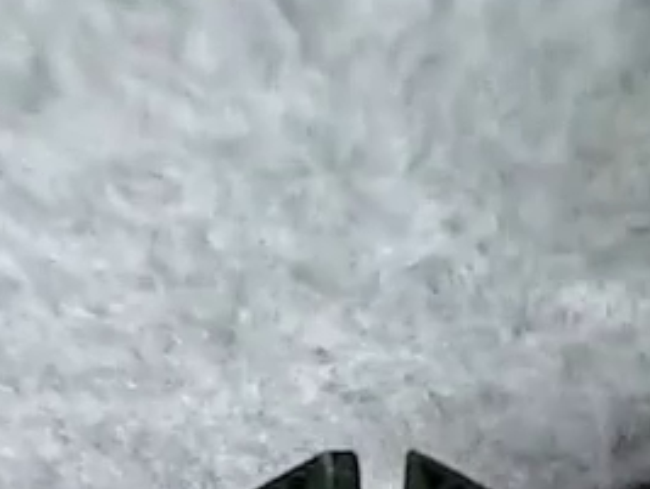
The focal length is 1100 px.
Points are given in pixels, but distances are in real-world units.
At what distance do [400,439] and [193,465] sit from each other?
36 mm

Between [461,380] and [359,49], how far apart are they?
54 millimetres

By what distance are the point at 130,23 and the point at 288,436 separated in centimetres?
7.0

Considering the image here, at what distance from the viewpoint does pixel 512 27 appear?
5.27 inches

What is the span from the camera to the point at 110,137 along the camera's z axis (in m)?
0.150

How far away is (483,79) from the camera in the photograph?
0.451 ft

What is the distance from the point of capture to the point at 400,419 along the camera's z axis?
170mm

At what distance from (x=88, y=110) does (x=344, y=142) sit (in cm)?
3.4

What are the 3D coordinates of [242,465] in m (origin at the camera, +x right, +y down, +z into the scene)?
(-0.014, 0.036, 0.181)

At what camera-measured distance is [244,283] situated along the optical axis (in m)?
0.161

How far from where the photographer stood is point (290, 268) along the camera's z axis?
0.158 m

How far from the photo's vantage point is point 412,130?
14.2 cm

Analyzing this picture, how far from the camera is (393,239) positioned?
15.2cm

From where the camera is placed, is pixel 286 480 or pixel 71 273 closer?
pixel 286 480

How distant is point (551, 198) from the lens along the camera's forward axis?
0.145 m

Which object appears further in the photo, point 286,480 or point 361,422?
point 361,422

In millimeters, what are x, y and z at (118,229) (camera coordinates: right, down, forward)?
(-29, -2, 159)

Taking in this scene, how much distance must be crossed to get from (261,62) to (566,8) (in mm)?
38

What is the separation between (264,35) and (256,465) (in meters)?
0.075

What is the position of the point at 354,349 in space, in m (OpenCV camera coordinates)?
(0.004, 0.016, 0.164)
